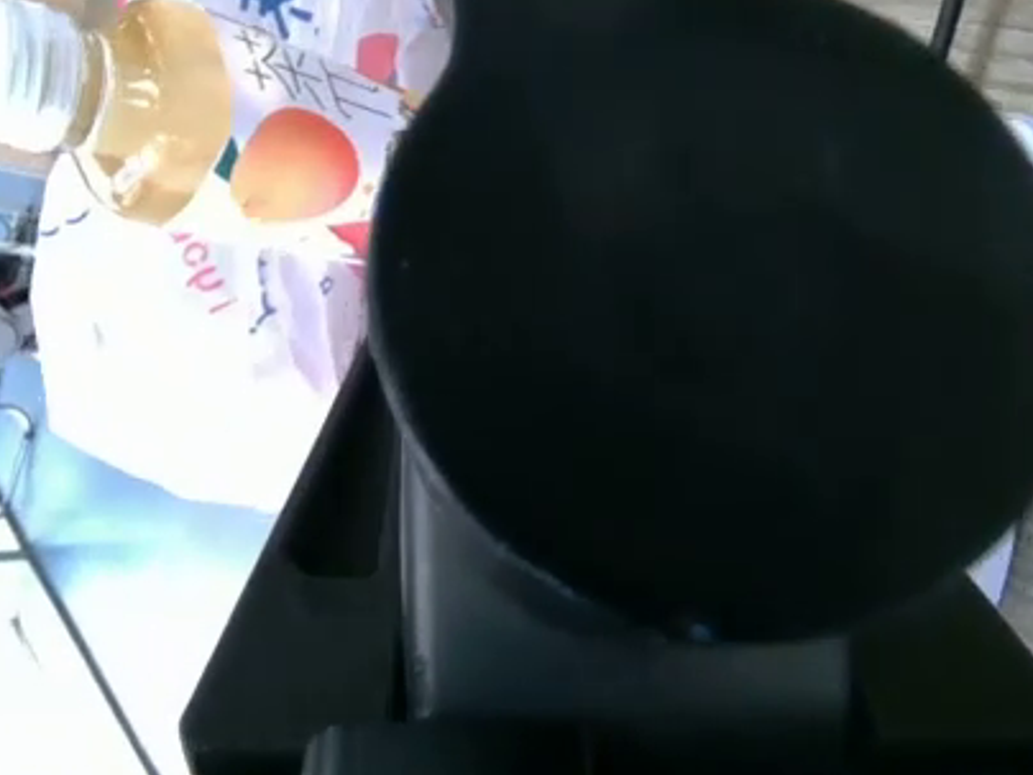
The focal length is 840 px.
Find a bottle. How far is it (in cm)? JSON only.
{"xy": [221, 131], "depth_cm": 24.9}
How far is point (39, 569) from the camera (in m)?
2.679
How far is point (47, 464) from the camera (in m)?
2.721
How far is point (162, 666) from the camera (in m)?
2.068
